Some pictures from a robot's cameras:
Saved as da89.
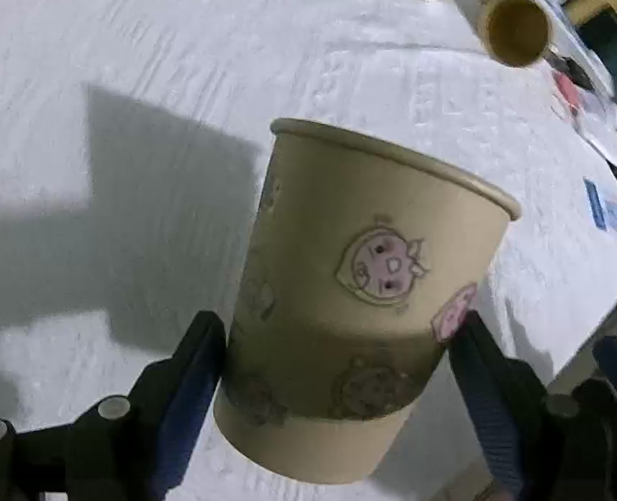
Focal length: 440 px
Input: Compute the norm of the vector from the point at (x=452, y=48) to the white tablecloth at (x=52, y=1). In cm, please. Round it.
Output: about 30 cm
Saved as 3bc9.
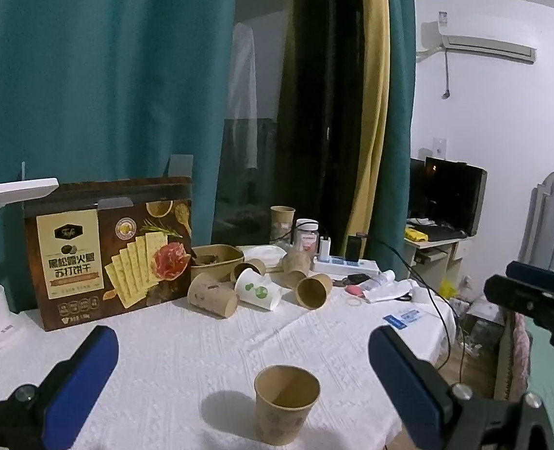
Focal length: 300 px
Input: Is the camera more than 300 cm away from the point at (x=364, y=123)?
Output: no
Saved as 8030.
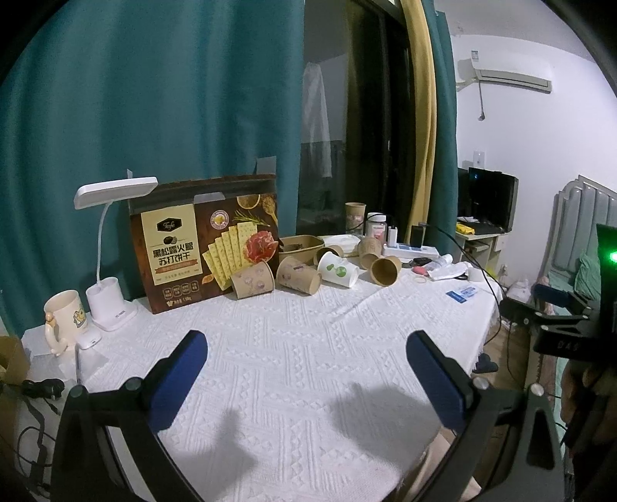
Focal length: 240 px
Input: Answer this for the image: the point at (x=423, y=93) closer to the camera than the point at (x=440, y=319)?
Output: no
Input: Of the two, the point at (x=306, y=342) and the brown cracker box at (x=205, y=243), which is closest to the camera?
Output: the point at (x=306, y=342)
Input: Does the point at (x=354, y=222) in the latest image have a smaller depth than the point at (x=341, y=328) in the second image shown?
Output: no
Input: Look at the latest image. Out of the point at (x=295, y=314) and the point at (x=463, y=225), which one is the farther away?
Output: the point at (x=463, y=225)
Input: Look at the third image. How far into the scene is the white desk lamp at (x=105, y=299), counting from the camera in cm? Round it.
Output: about 37 cm
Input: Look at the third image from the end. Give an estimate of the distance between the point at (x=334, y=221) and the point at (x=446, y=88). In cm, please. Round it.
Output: about 26 cm
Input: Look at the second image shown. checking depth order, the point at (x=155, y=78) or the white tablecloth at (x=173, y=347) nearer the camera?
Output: the white tablecloth at (x=173, y=347)
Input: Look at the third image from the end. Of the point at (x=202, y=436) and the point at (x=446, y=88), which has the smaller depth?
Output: the point at (x=202, y=436)
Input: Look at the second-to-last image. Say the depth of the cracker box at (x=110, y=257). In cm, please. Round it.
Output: about 48 cm
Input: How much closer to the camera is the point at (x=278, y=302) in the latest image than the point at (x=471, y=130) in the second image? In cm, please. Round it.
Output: 131 cm
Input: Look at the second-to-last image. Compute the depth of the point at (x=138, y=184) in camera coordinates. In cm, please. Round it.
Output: about 49 cm
